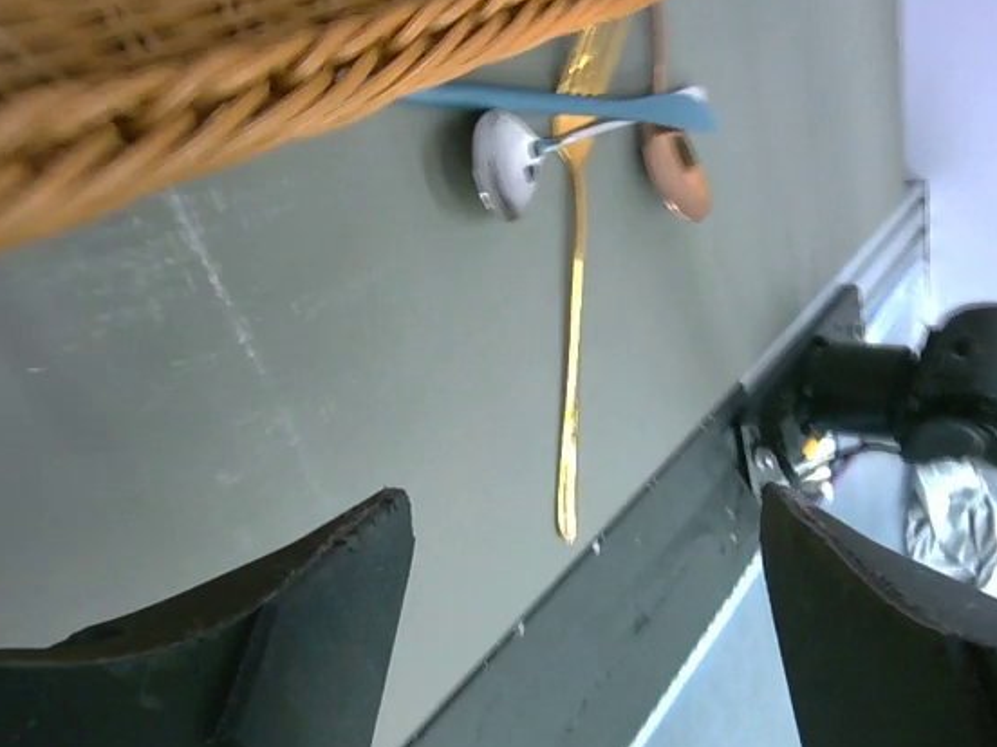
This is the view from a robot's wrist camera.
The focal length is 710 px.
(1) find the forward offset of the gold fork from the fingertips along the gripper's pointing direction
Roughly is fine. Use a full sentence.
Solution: To be level with the gold fork, the gripper must still advance 19 cm.
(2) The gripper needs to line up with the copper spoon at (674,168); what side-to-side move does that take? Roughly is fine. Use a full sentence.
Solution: With respect to the gripper tips, the lateral displacement of the copper spoon at (674,168) is 4 cm to the right.
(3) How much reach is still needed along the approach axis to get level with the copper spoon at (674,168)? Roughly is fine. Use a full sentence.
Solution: Measured along the approach axis, the fingertips are short of the copper spoon at (674,168) by 20 cm.
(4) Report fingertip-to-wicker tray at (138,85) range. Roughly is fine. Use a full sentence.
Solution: From the end effector fingertips to the wicker tray it is 11 cm.
